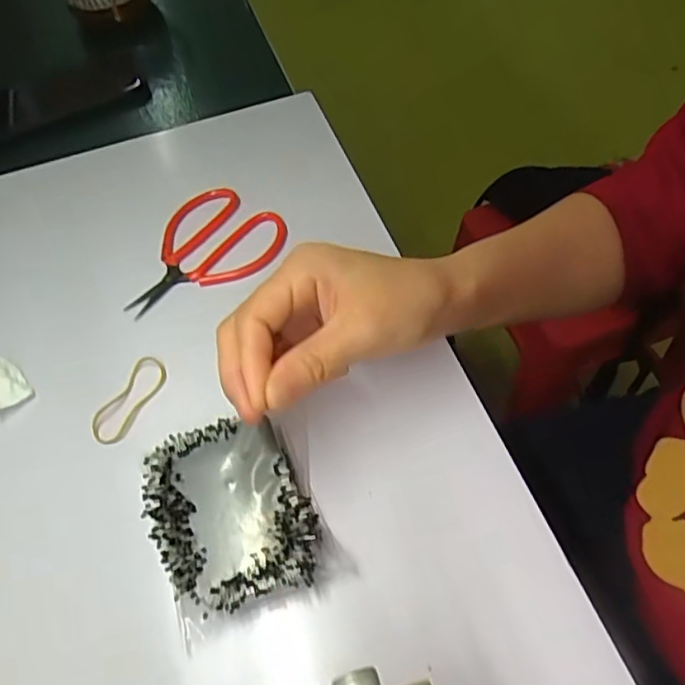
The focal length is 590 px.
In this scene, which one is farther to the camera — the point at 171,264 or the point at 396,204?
the point at 396,204

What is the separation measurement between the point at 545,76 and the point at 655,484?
1.778 feet

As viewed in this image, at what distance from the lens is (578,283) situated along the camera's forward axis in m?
0.359

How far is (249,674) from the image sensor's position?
259 millimetres

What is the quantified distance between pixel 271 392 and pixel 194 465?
0.249 ft

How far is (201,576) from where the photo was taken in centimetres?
26.4

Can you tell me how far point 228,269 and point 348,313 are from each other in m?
0.153

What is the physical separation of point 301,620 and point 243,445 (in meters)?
0.086

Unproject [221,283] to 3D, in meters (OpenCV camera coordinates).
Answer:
(-0.079, -0.038, 0.384)

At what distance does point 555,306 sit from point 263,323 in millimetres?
197

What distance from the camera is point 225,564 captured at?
0.872 ft

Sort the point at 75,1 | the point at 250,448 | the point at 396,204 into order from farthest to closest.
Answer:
the point at 396,204
the point at 75,1
the point at 250,448

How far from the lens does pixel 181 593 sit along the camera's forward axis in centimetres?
26.1

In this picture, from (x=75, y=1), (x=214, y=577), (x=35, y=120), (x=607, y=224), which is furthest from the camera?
(x=75, y=1)

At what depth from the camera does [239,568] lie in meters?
0.265

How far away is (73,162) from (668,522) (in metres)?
0.506

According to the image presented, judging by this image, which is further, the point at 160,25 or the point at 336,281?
the point at 160,25

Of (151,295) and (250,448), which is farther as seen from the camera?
(151,295)

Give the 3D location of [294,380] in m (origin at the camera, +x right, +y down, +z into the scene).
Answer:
(-0.021, 0.016, 0.255)

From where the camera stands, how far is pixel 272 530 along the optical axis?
27.0 centimetres

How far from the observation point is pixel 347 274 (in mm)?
270

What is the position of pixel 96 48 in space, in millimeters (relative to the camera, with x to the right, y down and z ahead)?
(-264, -315, 631)

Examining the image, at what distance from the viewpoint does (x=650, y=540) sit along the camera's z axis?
381 millimetres
